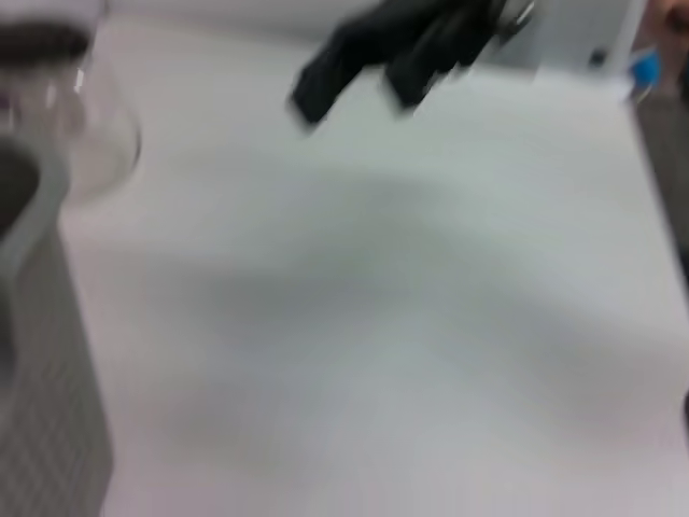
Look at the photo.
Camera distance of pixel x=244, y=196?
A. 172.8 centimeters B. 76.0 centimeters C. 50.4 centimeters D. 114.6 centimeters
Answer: C. 50.4 centimeters
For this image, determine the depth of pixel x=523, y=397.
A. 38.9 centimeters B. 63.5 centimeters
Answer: A. 38.9 centimeters
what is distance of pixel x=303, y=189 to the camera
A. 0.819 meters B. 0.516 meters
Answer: B. 0.516 meters
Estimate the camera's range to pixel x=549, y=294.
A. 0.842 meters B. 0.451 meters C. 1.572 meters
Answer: B. 0.451 meters
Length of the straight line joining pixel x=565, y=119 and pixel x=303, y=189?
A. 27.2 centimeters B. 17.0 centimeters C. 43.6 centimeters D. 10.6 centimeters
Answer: A. 27.2 centimeters
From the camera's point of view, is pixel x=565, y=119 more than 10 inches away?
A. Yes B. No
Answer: A. Yes
